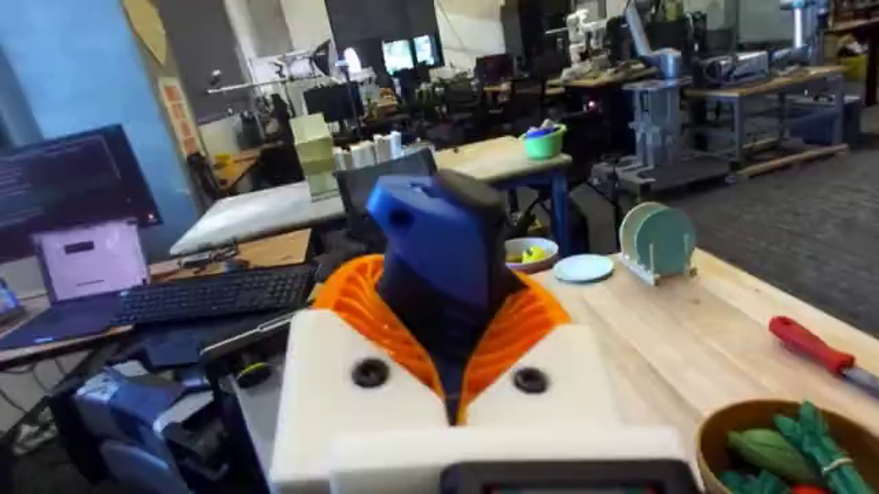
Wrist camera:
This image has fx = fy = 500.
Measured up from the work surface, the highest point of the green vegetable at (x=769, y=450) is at 0.076 m.
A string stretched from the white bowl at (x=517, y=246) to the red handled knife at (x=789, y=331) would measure 0.591 m.
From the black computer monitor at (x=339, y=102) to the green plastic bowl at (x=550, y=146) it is 3.094 m.
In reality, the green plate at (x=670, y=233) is 0.108 m wide.
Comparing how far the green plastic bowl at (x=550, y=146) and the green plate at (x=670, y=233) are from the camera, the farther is the green plastic bowl.
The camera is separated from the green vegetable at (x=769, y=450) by 0.419 m.
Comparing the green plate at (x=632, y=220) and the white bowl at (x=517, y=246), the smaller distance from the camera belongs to the green plate.
